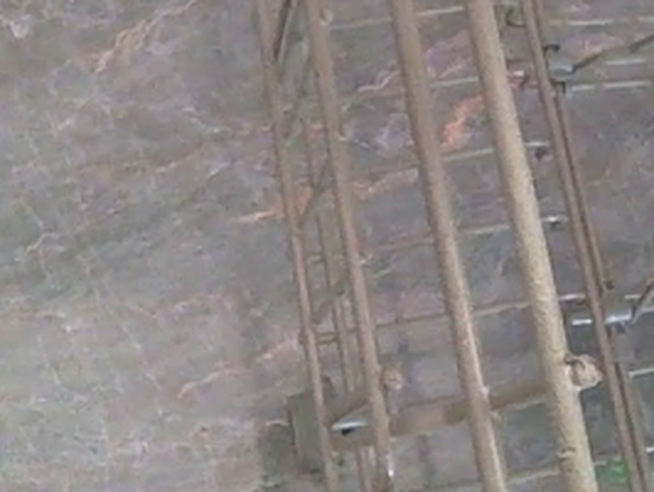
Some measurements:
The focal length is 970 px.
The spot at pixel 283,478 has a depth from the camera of 359 millimeters.
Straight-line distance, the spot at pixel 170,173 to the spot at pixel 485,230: 127 millimeters.
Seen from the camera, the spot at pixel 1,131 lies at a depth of 380 millimeters.
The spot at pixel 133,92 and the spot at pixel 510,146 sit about 271 millimeters from each other.
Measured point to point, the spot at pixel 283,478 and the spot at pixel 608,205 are 177 millimeters apart.
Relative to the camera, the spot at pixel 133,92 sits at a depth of 392 millimeters.
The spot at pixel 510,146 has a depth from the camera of 145 millimeters.
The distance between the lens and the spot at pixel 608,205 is 407 millimeters.
